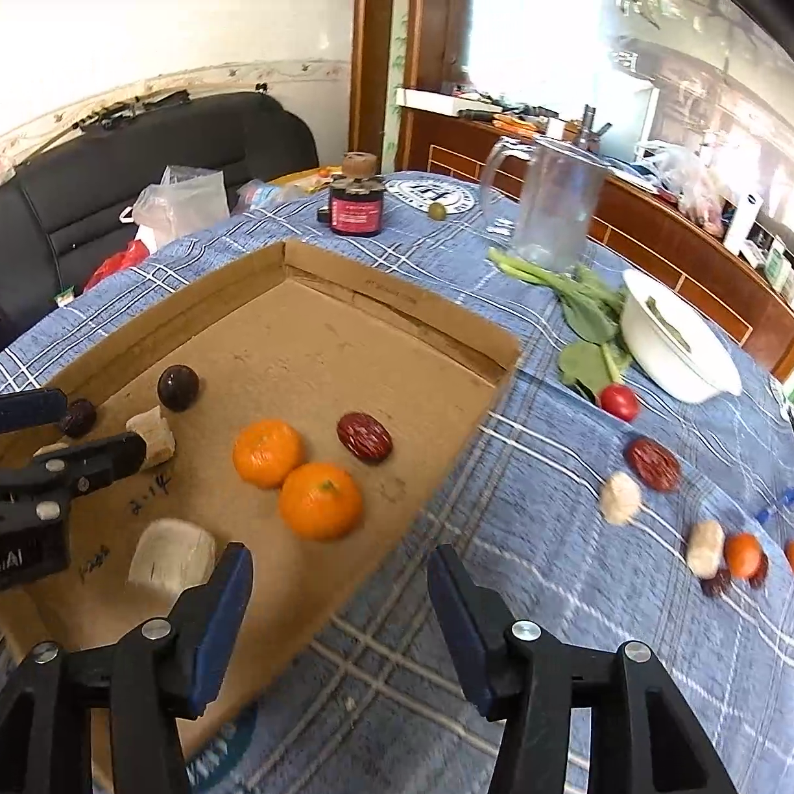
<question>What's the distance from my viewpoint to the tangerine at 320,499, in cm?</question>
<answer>It's roughly 16.6 centimetres from the lens.</answer>
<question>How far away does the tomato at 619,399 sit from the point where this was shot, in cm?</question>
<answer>22.2 centimetres.</answer>
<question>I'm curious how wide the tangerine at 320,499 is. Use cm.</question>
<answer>Looks like 3.7 centimetres.</answer>
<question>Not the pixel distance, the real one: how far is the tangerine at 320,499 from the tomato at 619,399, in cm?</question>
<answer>I'd say 21.5 centimetres.</answer>
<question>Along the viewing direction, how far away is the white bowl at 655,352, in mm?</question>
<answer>Its depth is about 239 millimetres.</answer>
